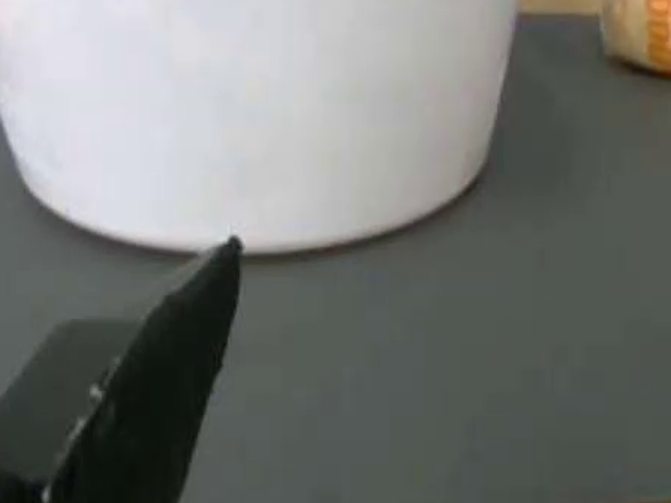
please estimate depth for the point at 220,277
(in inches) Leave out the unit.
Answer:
4.9
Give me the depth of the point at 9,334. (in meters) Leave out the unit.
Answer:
0.211
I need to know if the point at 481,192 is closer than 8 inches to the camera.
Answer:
Nope
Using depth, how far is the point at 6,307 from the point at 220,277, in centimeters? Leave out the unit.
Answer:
12.0
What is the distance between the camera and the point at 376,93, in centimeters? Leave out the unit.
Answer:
21.4
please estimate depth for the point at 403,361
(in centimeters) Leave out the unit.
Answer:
19.8
